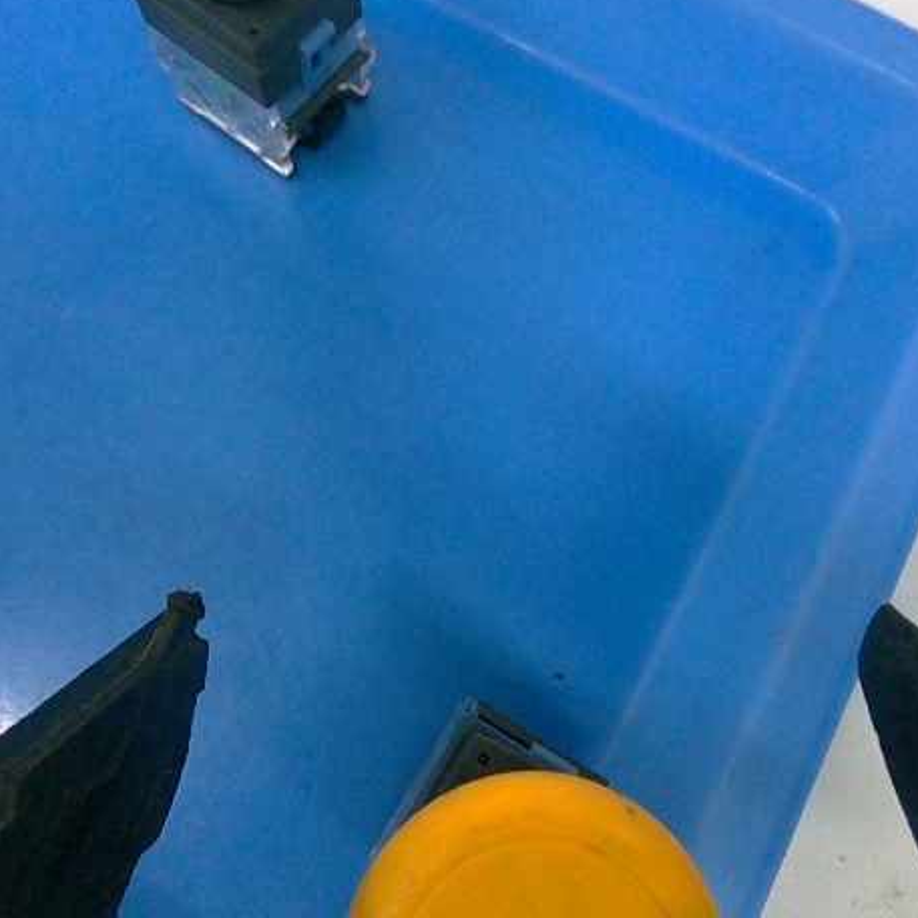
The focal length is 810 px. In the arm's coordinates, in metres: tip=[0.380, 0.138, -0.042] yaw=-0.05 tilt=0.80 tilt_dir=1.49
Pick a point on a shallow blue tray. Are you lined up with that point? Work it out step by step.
Shallow blue tray: pixel (850, 454)
Spot straight below the gripper: (497, 661)
Gap right in the image ≈ 0.062 m
Gap up in the image ≈ 0.036 m
Image right, in the arm's axes = (cos(yaw), sin(yaw)) = (cos(-0.05), sin(-0.05)) = (0.999, -0.050)
Image up, in the arm's axes = (-sin(yaw), cos(yaw)) = (0.050, 0.999)
Move = gap right * image right + gap up * image up = 0.062 * (0.999, -0.050) + 0.036 * (0.050, 0.999) = (0.064, 0.033) m
Target = tip + move = (0.380, 0.138) + (0.064, 0.033) = (0.444, 0.171) m
Distance to move = sqrt(0.064^2 + 0.033^2) = 0.072 m
Lined up (within 0.02 m)? 0.072 >= 0.02, so no
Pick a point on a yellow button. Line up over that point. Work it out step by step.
Yellow button: pixel (529, 846)
Spot straight below the gripper: (497, 661)
Gap right in the image ≈ -0.002 m
Gap up in the image ≈ -0.020 m
Image right, in the arm's axes = (cos(yaw), sin(yaw)) = (cos(-0.05), sin(-0.05)) = (0.999, -0.050)
Image up, in the arm's axes = (-sin(yaw), cos(yaw)) = (0.050, 0.999)
Move = gap right * image right + gap up * image up = -0.002 * (0.999, -0.050) + (-0.020) * (0.050, 0.999) = (-0.003, -0.020) m
Target = tip + move = (0.380, 0.138) + (-0.003, -0.020) = (0.377, 0.118) m
Distance to move = sqrt((-0.003)^2 + (-0.020)^2) = 0.02022 m
Lined up before the move (within 0.02 m)? 0.02022 >= 0.02, so no
